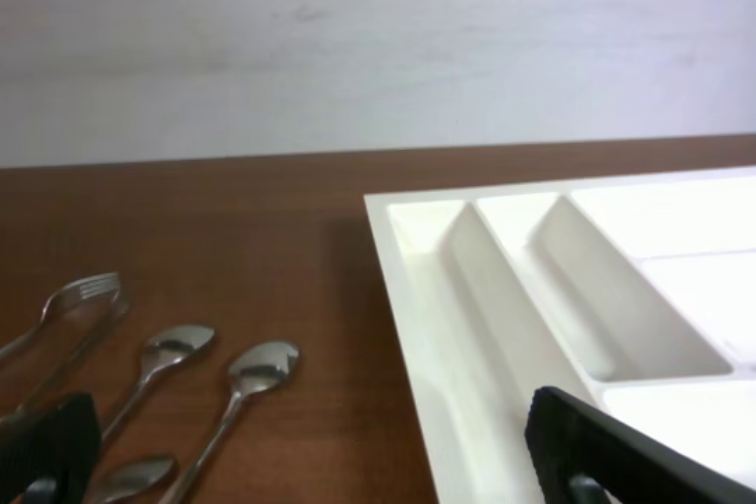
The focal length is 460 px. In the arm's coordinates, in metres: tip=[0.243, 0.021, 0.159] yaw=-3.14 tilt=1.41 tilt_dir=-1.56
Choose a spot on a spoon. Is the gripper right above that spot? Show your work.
Spoon: pixel (261, 370)
Going straight down, the gripper lands: below the picture
Error right in the picture: about -0.049 m
Error up in the picture: about 0.155 m
Picture right, in the arm's axes = (cos(yaw), sin(yaw)) = (cos(-3.14), sin(-3.14)) = (-1.000, -0.002)
Picture up, in the arm's axes = (-sin(yaw), cos(yaw)) = (0.002, -1.000)
Move = error right * picture right + error up * picture up = -0.049 * (-1.000, -0.002) + 0.155 * (0.002, -1.000) = (0.049, -0.155) m
New position = tip + move = (0.243, 0.021) + (0.049, -0.155) = (0.292, -0.134) m
Length of the move = sqrt(0.049^2 + (-0.155)^2) = 0.163 m
Lined up (within 0.02 m)? 0.163 >= 0.02, so no
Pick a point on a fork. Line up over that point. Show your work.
Fork: pixel (101, 284)
Going straight down, the gripper lands: below the picture
Error right in the picture: about -0.208 m
Error up in the picture: about 0.263 m
Picture right, in the arm's axes = (cos(yaw), sin(yaw)) = (cos(-3.14), sin(-3.14)) = (-1.000, -0.002)
Picture up, in the arm's axes = (-sin(yaw), cos(yaw)) = (0.002, -1.000)
Move = error right * picture right + error up * picture up = -0.208 * (-1.000, -0.002) + 0.263 * (0.002, -1.000) = (0.209, -0.263) m
New position = tip + move = (0.243, 0.021) + (0.209, -0.263) = (0.452, -0.242) m
Length of the move = sqrt(0.209^2 + (-0.263)^2) = 0.336 m
Already lined up (within 0.02 m)? 0.336 >= 0.02, so no
